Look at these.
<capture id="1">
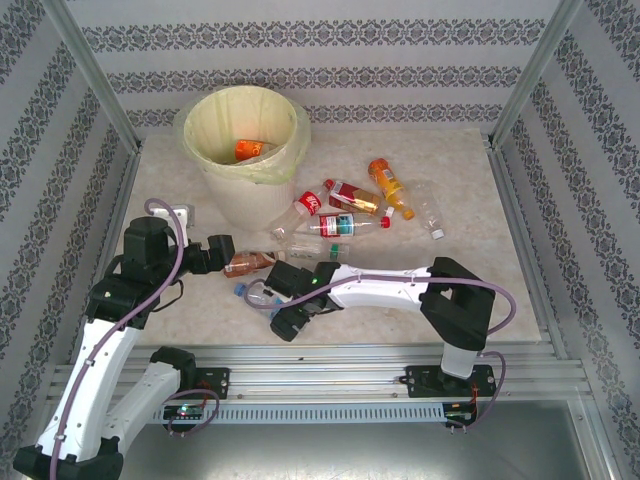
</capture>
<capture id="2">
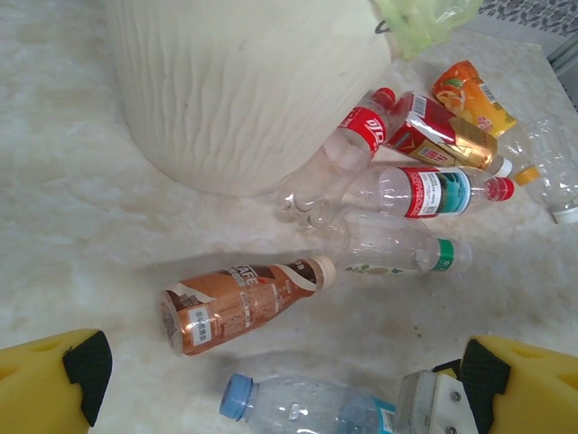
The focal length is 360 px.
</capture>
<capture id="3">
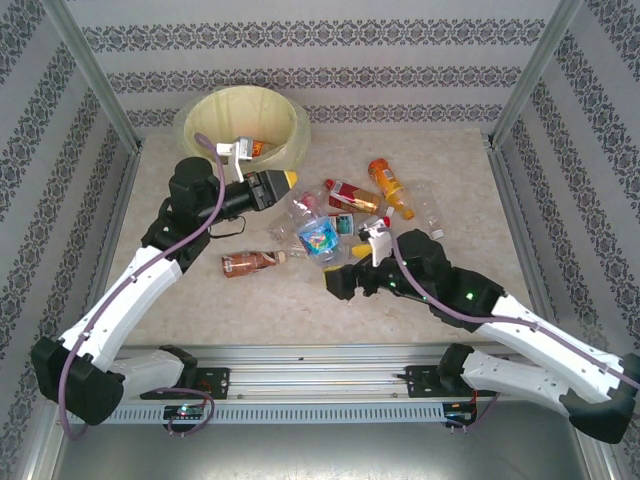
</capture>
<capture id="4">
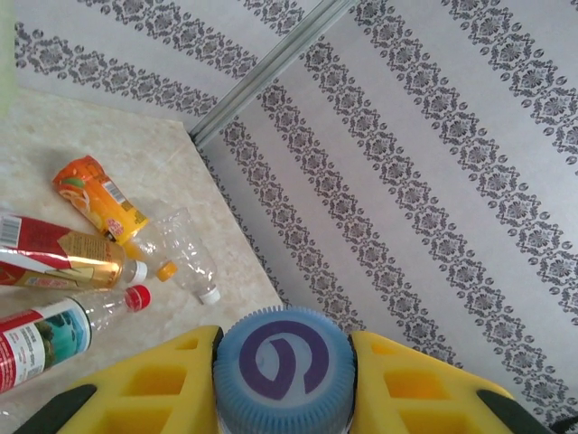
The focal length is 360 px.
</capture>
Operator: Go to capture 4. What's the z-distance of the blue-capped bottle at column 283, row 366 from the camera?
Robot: 8.0 centimetres
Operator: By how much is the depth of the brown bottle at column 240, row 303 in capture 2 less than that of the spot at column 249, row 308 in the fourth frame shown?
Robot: 38.9 centimetres
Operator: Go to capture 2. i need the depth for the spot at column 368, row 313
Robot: 37.8 centimetres
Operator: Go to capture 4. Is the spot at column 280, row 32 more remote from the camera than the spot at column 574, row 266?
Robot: yes
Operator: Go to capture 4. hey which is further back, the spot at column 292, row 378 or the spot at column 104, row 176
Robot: the spot at column 104, row 176
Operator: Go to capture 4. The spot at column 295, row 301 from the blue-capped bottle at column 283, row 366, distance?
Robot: 77.3 centimetres
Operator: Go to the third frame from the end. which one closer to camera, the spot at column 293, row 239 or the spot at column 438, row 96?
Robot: the spot at column 293, row 239
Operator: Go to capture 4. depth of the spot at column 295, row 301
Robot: 83.6 centimetres
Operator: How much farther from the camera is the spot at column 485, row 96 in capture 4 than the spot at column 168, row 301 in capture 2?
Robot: 36.0 centimetres
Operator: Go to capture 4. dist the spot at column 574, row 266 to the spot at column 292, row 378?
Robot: 71.1 centimetres
